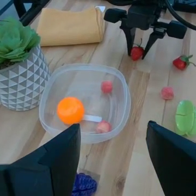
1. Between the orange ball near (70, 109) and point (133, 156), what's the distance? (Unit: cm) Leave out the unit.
14.6
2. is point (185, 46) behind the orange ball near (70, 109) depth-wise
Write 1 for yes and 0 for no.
1
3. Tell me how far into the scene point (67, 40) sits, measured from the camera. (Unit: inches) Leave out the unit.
19.3
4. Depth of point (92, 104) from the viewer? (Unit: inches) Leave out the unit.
15.3
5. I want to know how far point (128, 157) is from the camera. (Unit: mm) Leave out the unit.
328
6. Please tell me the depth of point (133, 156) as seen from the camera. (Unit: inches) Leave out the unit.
12.9
